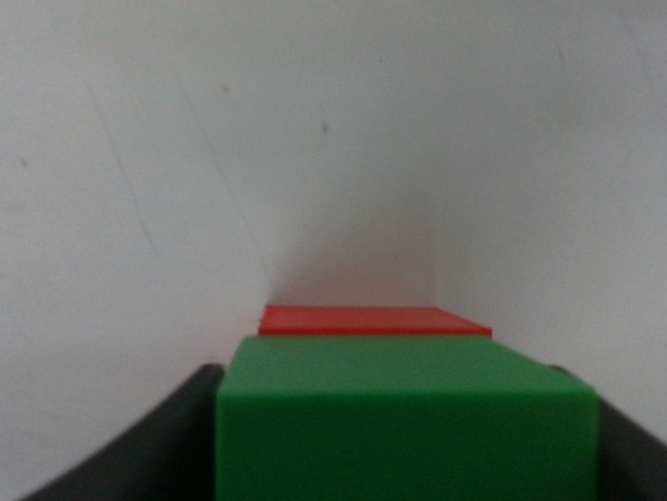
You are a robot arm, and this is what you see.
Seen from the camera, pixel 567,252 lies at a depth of 185 millimeters.
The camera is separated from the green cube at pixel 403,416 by 85 millimeters.
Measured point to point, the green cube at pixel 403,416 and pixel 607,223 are 128 millimeters apart.
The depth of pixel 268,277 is 175 millimeters.
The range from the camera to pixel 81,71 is 170 millimeters.
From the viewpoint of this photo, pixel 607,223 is 187 millimeters away.
